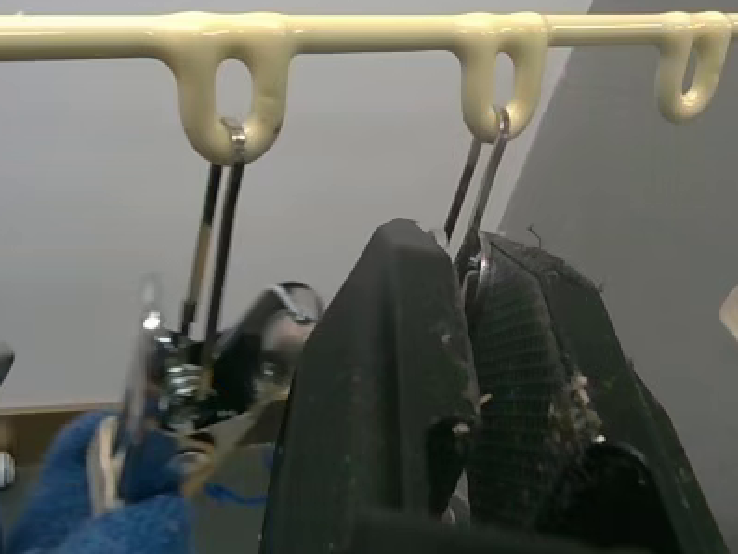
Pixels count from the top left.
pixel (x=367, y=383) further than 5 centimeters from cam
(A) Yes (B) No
A
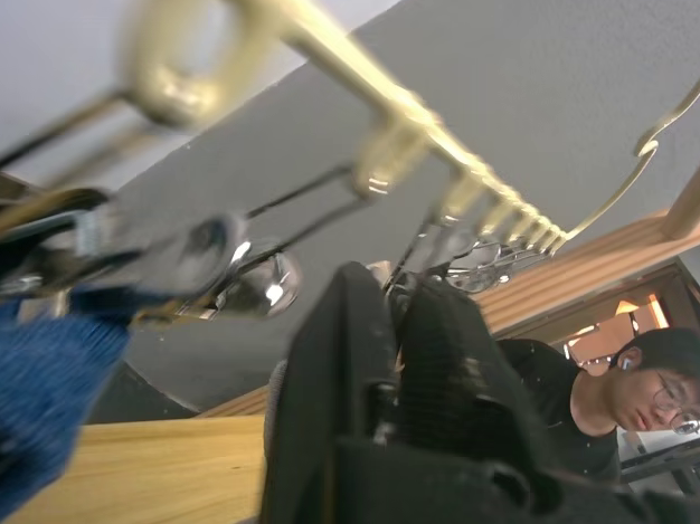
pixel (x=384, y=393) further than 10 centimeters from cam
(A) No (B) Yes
A
